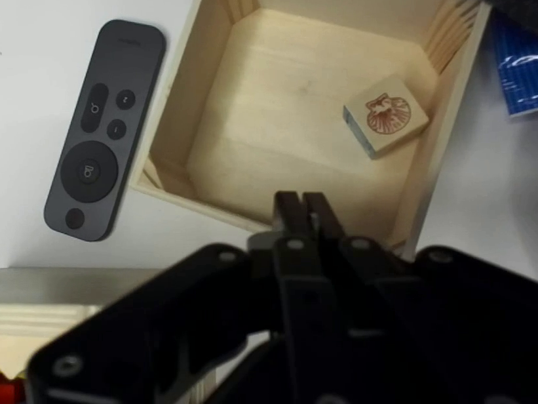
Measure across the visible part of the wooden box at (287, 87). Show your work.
True span: about 12.9 cm
Endpoints: (176, 52), (447, 139)
Span in pixels = sqrt((447 - 176)^2 + (139 - 52)^2) = 285 px
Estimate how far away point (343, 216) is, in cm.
26.3
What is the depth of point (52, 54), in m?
0.323
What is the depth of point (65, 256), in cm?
30.1
